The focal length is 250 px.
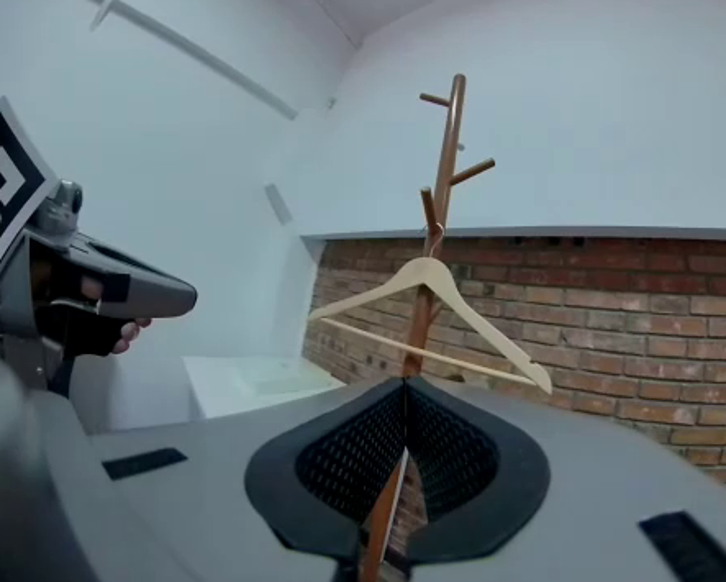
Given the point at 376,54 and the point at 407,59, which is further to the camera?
the point at 376,54

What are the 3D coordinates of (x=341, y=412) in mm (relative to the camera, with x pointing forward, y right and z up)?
(87, -8, -43)

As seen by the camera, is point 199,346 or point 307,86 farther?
point 307,86

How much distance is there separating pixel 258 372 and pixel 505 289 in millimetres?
1016

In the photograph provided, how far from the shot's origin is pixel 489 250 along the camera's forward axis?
0.74 metres

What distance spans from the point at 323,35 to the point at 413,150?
124.0cm

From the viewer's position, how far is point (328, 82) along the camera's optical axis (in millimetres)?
1294

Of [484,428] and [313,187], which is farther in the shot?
[313,187]

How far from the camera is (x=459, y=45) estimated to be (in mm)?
750

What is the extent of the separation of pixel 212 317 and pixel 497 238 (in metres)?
1.26

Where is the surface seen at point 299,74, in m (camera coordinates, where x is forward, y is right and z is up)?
(1.157, -0.444, 1.247)

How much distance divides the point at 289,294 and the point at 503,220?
1.12 metres

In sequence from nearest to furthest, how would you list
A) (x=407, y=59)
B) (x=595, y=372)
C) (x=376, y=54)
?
(x=595, y=372), (x=407, y=59), (x=376, y=54)

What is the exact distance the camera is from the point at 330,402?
9.3cm

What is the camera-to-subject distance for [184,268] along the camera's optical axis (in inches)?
41.32

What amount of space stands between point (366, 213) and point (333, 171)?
0.41 metres

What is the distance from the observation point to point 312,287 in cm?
144.0

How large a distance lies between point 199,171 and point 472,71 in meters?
1.29

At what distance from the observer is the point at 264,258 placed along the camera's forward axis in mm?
1281

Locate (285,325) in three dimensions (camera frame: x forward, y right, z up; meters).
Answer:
(1.366, -0.416, -0.189)

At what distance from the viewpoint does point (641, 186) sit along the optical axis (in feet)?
1.08

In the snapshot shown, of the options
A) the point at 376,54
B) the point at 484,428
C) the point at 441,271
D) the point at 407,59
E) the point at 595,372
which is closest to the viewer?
the point at 484,428

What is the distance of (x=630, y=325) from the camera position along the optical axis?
0.42 meters
